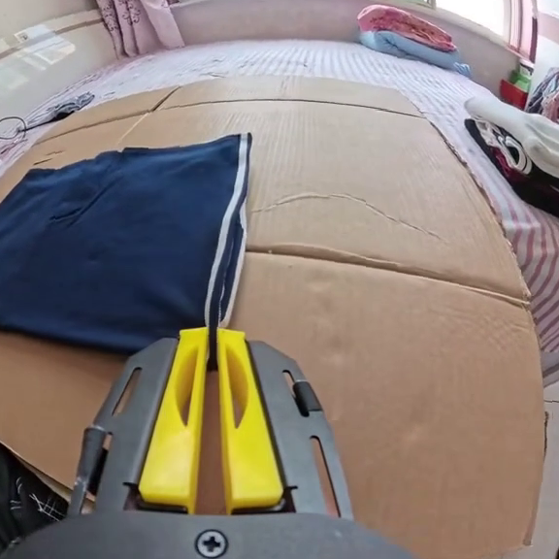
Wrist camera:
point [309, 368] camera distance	34cm
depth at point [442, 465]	27cm
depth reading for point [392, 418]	30cm
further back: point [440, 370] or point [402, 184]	point [402, 184]
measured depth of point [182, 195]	52cm
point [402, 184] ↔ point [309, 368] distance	49cm
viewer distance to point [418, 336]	37cm
